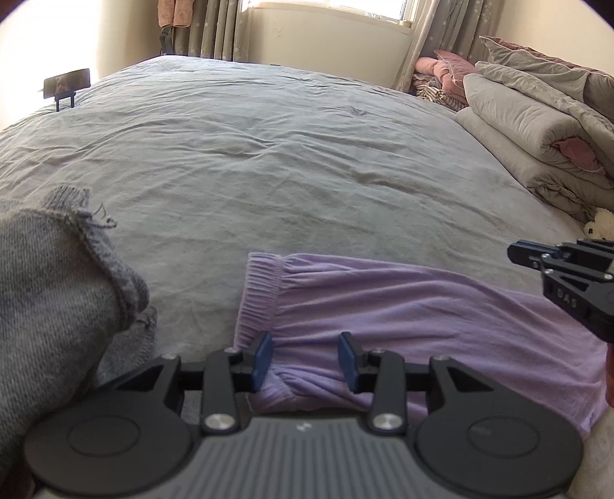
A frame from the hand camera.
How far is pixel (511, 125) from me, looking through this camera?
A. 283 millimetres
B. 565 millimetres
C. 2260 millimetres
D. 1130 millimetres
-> B
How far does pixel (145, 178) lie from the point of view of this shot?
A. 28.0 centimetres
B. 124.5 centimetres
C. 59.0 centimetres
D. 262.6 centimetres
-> A
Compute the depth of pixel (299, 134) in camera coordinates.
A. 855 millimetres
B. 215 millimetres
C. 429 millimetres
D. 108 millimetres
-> C
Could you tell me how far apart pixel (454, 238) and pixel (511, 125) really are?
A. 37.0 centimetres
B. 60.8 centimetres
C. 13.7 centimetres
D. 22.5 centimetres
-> B
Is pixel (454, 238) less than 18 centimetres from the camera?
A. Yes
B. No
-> B
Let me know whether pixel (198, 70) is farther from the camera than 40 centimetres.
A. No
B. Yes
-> B
